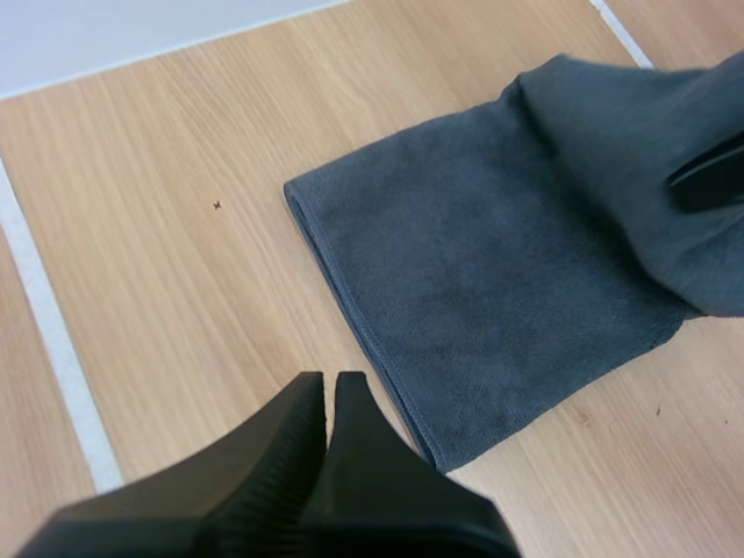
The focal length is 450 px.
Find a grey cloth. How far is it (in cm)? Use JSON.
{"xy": [505, 249], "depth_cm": 27.9}
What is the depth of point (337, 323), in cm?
26.0
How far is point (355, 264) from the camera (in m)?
0.268
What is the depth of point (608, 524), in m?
0.248
